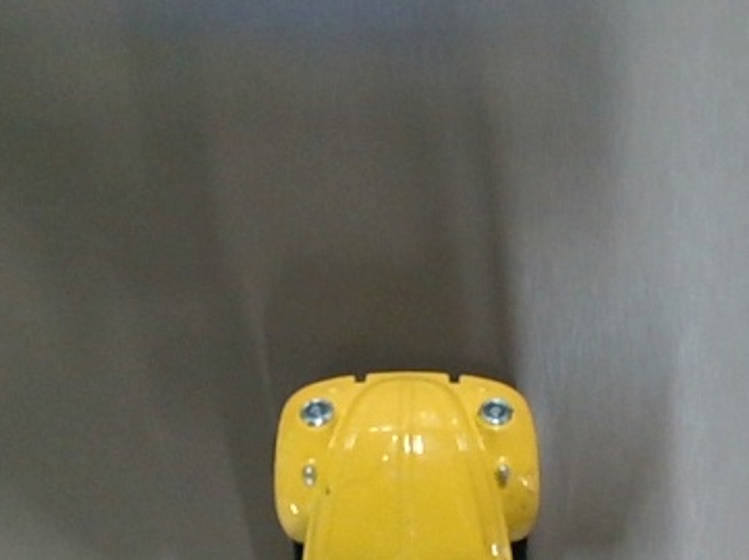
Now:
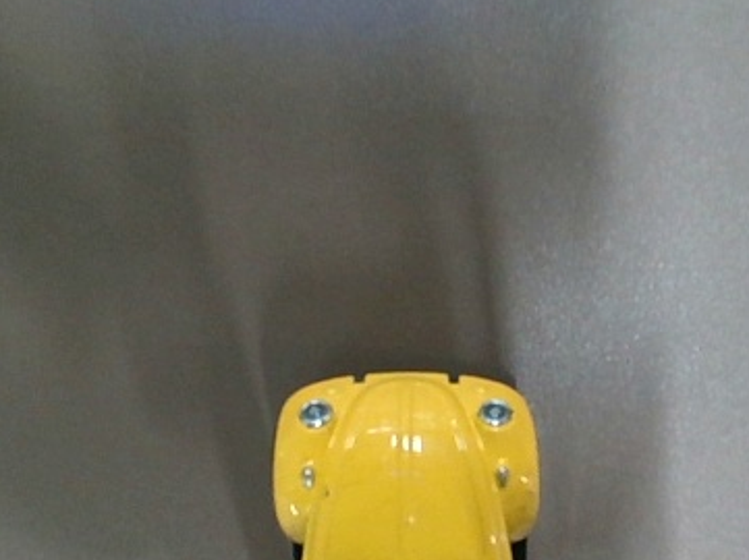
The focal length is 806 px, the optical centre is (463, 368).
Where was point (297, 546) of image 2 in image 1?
on the gripper
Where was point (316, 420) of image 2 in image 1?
moved
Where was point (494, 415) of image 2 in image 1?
moved
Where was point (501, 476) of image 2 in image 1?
moved
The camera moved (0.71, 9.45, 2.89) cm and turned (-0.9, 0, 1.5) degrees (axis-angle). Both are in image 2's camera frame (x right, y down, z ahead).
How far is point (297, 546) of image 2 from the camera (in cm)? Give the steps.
In image 1: it moves with the camera, so can't triangulate
Estimated depth ≈ 14.4 cm
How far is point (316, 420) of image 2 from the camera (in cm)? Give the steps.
In image 1: it moved, so can't triangulate
Estimated depth ≈ 13.6 cm
